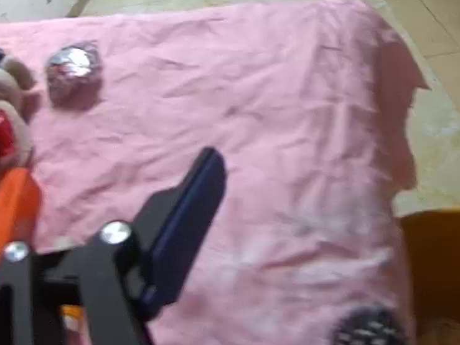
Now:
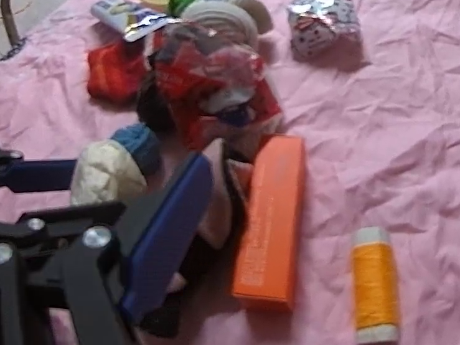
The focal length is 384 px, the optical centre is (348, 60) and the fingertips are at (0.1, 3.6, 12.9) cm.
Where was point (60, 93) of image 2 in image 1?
out of view
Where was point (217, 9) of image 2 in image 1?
out of view
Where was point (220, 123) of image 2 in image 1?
out of view
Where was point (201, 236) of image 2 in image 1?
out of view
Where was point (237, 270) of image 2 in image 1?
out of view
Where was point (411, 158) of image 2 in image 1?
[107, 179]
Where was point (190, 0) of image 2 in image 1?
out of view
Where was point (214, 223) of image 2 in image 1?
out of view
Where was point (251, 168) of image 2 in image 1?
out of view
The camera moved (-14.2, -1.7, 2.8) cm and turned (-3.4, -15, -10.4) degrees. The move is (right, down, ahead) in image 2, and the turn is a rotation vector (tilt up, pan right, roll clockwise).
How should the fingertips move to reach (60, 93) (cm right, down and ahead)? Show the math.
Match in image 1: out of view, so can't triangulate
Estimated depth ≈ 25.0 cm
Right of the camera ≈ -23.9 cm
Down from the camera ≈ 2.8 cm
Offset = (right, down, depth) - fingertips = (-23.9, 2.8, 25.0) - (0.1, 3.6, 12.9) = (-24.0, -0.8, 12.1) cm
If I closed now, would that point be between the fingertips? no
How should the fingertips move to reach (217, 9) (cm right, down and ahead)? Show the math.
Match in image 1: out of view, so can't triangulate
Estimated depth ≈ 24.2 cm
Right of the camera ≈ -8.7 cm
Down from the camera ≈ -3.4 cm
Offset = (right, down, depth) - fingertips = (-8.7, -3.4, 24.2) - (0.1, 3.6, 12.9) = (-8.8, -7.0, 11.3) cm
If I closed now, would that point be between the fingertips? no
